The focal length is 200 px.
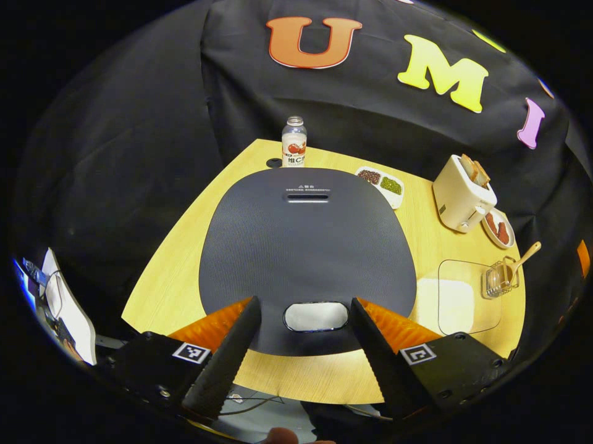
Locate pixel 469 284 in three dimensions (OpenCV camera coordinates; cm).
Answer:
(36.7, 15.3, 27.8)

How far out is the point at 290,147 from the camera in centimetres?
43.5

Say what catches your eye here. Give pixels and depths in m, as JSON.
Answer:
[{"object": "closed rice cooker", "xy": [307, 246], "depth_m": 0.172}]

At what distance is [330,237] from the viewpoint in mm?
179

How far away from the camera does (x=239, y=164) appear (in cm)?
55.5

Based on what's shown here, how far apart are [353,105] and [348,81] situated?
10.4 cm

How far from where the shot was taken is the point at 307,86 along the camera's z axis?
0.52 meters

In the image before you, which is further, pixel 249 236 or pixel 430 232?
pixel 430 232

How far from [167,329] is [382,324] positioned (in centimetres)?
35.7

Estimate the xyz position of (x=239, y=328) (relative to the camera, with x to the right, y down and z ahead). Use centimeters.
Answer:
(-3.7, 7.4, 10.1)

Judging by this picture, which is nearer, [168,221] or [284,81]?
[284,81]

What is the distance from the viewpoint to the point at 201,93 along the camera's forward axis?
0.53 meters

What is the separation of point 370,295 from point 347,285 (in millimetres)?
22

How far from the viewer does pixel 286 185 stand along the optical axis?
8.77 inches

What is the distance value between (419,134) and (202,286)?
2.539ft

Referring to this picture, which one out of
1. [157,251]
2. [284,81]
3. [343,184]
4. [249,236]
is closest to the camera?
[249,236]

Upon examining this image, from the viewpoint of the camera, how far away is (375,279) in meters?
0.15

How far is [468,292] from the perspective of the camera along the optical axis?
26.9 cm
